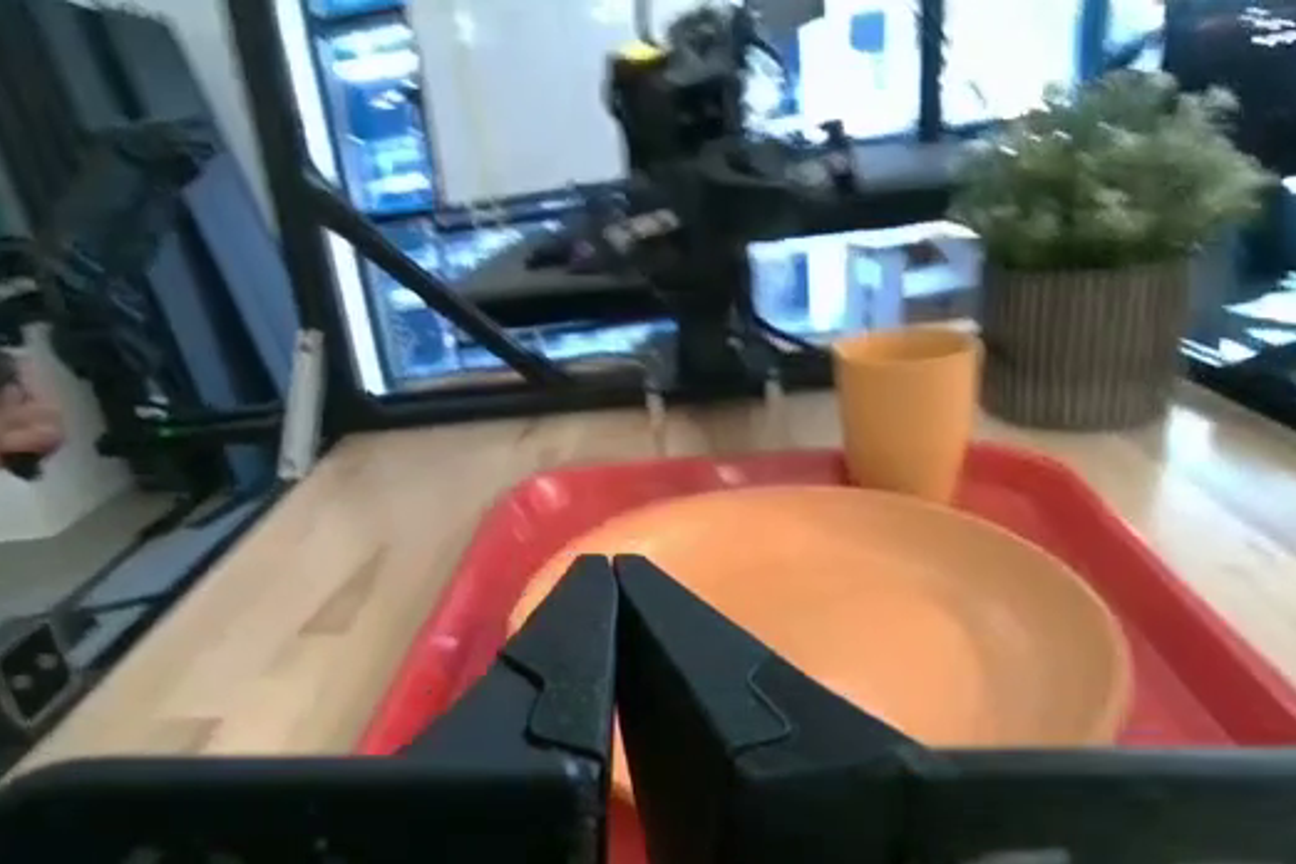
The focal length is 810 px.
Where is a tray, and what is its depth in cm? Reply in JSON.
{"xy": [1212, 698], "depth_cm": 30.8}
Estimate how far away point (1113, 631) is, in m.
0.308
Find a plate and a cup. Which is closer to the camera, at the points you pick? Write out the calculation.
Plate: pixel (919, 609), depth ≈ 38.5 cm
Cup: pixel (904, 368), depth ≈ 44.4 cm
Depths: 38.5 < 44.4
Closer: plate
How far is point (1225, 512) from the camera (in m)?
0.443
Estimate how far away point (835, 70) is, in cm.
297.0
